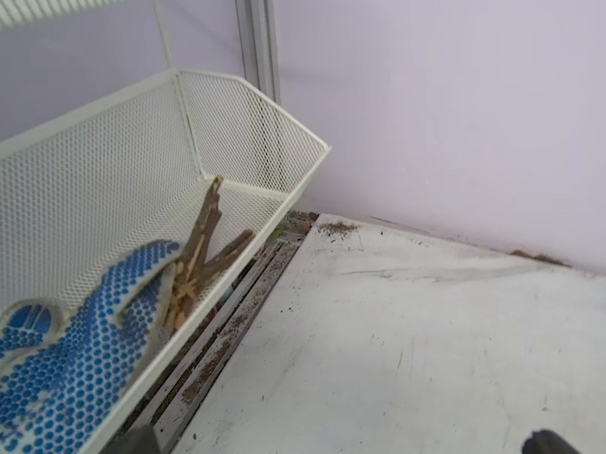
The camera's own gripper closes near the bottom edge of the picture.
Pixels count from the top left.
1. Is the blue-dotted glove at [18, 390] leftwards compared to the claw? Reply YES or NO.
YES
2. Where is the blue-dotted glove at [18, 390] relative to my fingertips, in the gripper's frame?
6.8 in to the left / 2.7 in down / 3.2 in forward
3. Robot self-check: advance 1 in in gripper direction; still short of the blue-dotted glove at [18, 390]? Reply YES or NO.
YES
